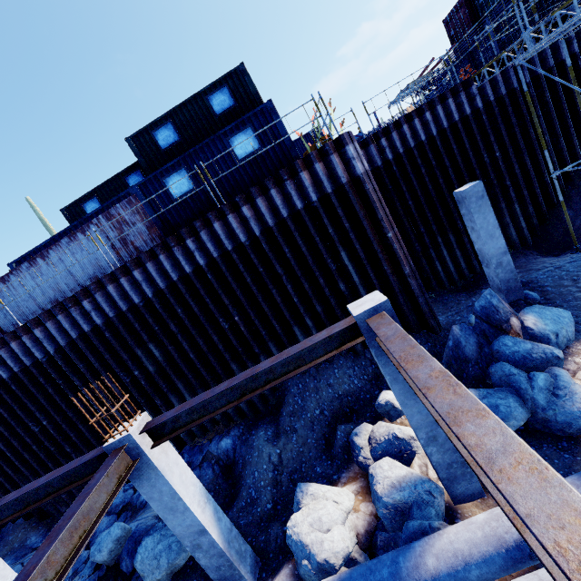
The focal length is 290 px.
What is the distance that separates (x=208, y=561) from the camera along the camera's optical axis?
580 centimetres

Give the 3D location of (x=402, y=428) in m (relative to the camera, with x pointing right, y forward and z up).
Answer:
(2.56, 6.64, -3.17)

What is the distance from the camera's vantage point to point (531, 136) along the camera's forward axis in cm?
1204

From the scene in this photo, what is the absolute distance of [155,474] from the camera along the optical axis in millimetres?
5312

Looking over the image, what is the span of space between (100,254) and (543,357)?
14375mm

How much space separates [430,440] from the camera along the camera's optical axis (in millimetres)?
5199

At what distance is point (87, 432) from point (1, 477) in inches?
157

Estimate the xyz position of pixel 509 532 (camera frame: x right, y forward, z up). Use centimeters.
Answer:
(311, 412, -344)

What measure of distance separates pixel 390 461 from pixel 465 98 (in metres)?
13.6

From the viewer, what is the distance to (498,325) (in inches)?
308

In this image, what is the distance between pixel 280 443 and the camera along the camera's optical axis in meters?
8.77

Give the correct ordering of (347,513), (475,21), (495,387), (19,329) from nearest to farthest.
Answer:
(347,513) → (495,387) → (19,329) → (475,21)

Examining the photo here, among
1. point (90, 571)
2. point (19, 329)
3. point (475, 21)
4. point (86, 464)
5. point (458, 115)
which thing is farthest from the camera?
point (475, 21)

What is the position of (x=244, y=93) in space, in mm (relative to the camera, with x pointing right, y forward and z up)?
(-1969, 12477, 8441)

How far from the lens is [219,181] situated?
10.9 m

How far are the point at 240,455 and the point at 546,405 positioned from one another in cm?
811

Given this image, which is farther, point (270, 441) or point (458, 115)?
point (458, 115)

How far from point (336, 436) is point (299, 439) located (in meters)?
1.41

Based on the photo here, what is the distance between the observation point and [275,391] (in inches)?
406

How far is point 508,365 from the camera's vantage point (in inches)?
257

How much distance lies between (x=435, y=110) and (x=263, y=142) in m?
7.26

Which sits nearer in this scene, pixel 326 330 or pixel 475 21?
pixel 326 330

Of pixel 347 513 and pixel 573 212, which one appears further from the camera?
pixel 573 212
